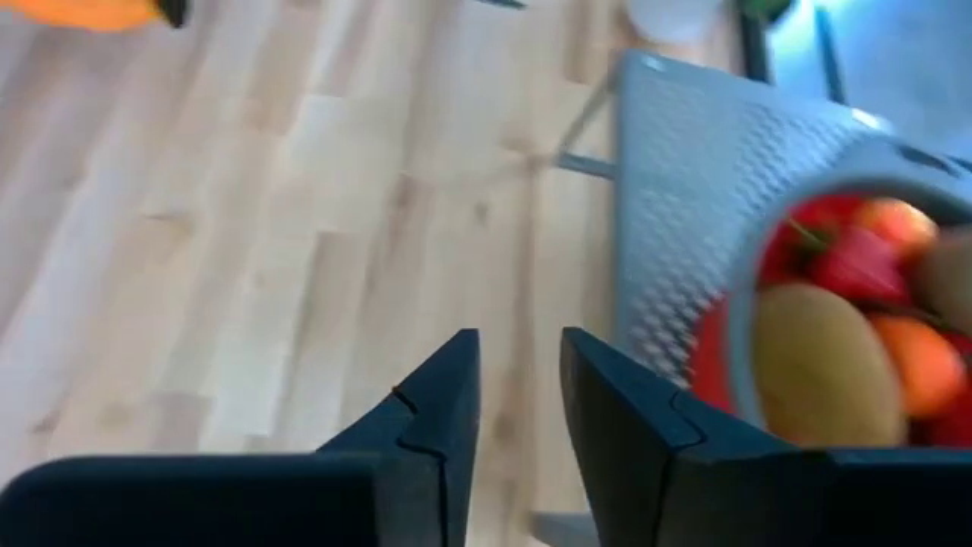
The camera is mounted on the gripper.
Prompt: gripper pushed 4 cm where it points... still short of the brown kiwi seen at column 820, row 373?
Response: yes

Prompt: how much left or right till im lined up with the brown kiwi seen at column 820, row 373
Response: 11.2 cm to the right

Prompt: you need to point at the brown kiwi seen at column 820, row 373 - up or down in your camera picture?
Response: down

